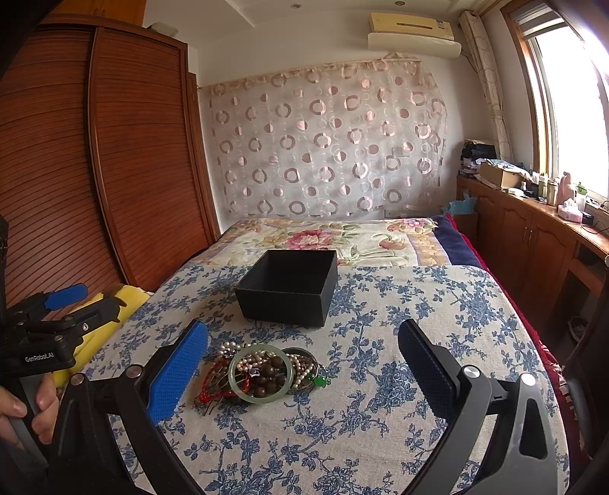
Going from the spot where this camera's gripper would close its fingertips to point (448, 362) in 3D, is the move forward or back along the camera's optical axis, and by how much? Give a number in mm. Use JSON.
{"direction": "back", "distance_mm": 62}

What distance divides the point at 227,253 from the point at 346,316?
97.1 cm

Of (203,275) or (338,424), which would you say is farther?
(203,275)

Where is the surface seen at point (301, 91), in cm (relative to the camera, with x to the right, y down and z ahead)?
(-1.7, -151.3, 175.8)

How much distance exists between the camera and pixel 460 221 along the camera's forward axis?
1534 millimetres

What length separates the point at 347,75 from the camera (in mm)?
1614

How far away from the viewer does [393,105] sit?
65.32 inches

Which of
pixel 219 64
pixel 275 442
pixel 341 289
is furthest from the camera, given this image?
pixel 219 64

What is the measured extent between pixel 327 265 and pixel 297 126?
1.947 metres

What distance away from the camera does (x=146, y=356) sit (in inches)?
10.98

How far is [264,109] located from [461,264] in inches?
80.72

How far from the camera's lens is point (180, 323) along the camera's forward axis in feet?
1.139

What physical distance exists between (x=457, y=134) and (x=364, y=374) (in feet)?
7.713

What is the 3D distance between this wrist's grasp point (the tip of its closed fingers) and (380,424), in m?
0.152

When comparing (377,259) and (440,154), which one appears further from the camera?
(440,154)

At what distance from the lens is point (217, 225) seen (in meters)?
2.483

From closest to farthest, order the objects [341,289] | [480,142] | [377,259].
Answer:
[341,289]
[377,259]
[480,142]

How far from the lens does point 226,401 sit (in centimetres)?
21.7

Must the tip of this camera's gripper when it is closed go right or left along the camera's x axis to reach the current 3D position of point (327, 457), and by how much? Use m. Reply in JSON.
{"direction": "right", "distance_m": 0.021}

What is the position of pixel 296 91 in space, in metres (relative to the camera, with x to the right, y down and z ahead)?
(-0.059, -1.515, 1.766)

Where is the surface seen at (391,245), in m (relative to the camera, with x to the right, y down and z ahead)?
(0.452, -0.057, 1.144)

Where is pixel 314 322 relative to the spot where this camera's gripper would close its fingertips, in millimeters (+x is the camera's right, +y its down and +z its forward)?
(14, 52, 182)

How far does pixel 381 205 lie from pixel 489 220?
1.034 metres

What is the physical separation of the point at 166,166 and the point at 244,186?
4.094ft

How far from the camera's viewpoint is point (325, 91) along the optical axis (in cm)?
172.8

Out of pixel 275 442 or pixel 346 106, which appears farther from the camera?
pixel 346 106

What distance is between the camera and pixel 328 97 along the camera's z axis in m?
1.750
